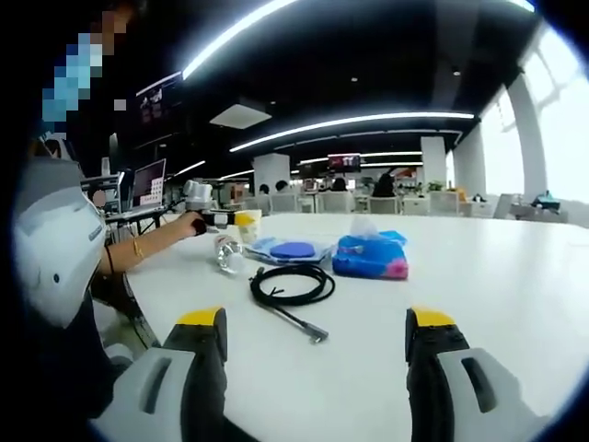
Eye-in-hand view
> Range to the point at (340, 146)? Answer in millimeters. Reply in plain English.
Measured from the camera, the point at (340, 146) is 5068 millimeters away.
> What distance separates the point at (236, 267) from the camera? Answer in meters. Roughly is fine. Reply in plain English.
The distance between the lens and the point at (236, 267) is 0.35 meters.
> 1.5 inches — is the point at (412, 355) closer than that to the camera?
No
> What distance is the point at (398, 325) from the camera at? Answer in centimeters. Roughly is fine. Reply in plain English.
The camera is separated from the point at (398, 325) by 19 centimeters.
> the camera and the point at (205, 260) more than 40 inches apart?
No
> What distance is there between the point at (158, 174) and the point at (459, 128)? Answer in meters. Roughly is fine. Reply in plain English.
The distance separating the point at (158, 174) and the point at (459, 128) is roughly 5.63 meters.
